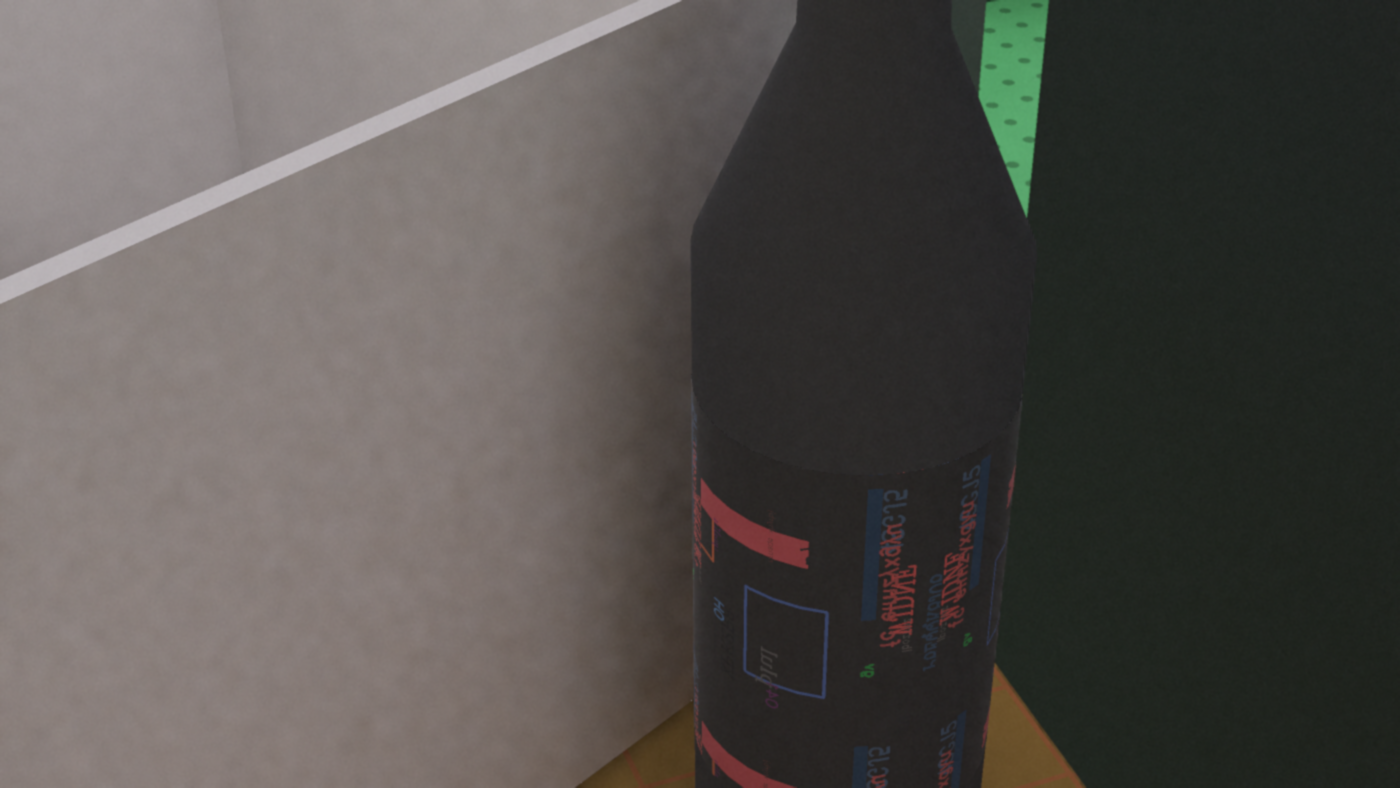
- Which is at less depth: the spot at (609, 596) or the spot at (787, 115)?
- The spot at (787, 115).
- Please report the distance between the lens and the spot at (168, 83).
- 686 millimetres.
- If I'm looking through this camera, how far away is the spot at (64, 745)?
- 420 millimetres.
- what is distance of the spot at (255, 105) to the camera
- 698 millimetres.
- Compute the depth of the spot at (1038, 49) in camera coordinates.
- 2410 millimetres.
